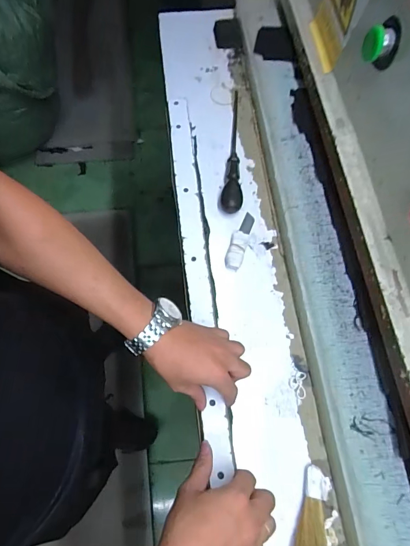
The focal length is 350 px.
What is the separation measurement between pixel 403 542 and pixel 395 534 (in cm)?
1.2

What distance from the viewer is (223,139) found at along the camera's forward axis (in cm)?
64.6

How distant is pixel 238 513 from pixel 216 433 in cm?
11.1

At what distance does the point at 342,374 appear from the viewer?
491 mm

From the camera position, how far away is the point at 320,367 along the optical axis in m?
0.490

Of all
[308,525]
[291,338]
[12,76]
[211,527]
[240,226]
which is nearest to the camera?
[211,527]

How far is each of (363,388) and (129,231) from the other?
1.470 m

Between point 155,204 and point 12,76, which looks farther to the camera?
point 155,204

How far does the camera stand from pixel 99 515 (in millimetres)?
1254

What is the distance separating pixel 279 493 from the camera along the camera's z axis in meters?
0.459

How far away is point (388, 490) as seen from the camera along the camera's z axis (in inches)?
17.62

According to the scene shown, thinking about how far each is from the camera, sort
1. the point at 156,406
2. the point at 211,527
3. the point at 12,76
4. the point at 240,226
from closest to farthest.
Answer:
the point at 211,527
the point at 240,226
the point at 12,76
the point at 156,406

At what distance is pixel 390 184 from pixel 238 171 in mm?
228

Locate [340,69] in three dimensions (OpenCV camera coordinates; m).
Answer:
(0.210, -0.323, 0.587)

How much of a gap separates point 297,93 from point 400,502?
640mm

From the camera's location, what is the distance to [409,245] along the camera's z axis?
0.473 m

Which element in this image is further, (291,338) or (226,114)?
(226,114)

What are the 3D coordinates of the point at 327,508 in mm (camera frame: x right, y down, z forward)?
(150, 297, 460)

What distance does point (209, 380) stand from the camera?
401 mm

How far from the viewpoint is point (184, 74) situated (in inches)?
28.18

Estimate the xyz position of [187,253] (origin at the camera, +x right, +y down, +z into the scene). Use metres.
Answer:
(-0.030, -0.031, 0.544)

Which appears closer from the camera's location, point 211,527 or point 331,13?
point 211,527

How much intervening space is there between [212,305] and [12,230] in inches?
11.53
